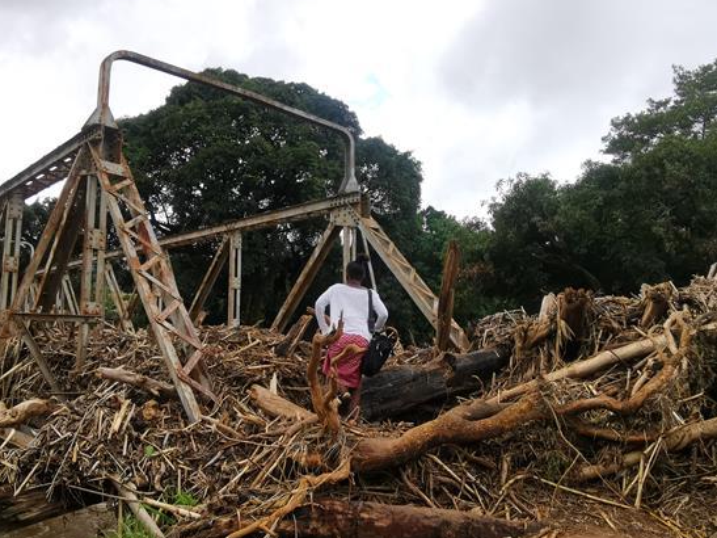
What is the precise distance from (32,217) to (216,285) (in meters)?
8.81

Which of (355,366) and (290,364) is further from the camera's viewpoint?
(290,364)

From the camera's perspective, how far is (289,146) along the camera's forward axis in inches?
785

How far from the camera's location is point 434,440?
3.69 meters

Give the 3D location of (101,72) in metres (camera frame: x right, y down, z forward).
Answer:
(-2.66, -2.02, 6.01)

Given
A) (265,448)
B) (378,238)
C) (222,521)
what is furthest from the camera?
(378,238)

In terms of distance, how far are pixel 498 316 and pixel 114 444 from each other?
4.06 meters

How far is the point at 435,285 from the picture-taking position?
24605 mm

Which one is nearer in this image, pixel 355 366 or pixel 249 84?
pixel 355 366

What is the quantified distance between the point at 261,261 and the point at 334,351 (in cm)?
1485

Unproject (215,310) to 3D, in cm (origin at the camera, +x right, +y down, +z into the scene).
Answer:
(-498, 144, 2017)

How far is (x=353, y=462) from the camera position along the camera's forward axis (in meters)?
3.36

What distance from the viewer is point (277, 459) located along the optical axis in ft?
11.4

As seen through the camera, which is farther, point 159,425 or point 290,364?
point 290,364

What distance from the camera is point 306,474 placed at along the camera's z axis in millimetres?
3315

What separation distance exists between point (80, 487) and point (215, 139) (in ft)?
55.9

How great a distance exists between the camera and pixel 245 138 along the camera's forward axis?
19912mm

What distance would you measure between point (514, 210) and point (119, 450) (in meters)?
16.7

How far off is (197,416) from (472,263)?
16.9m

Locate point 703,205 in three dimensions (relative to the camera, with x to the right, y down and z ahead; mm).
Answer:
(8888, -1634, 15173)

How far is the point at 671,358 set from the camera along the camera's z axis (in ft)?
14.2

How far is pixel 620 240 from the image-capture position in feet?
54.8

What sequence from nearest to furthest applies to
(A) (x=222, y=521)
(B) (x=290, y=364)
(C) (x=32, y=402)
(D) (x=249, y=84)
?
1. (A) (x=222, y=521)
2. (C) (x=32, y=402)
3. (B) (x=290, y=364)
4. (D) (x=249, y=84)
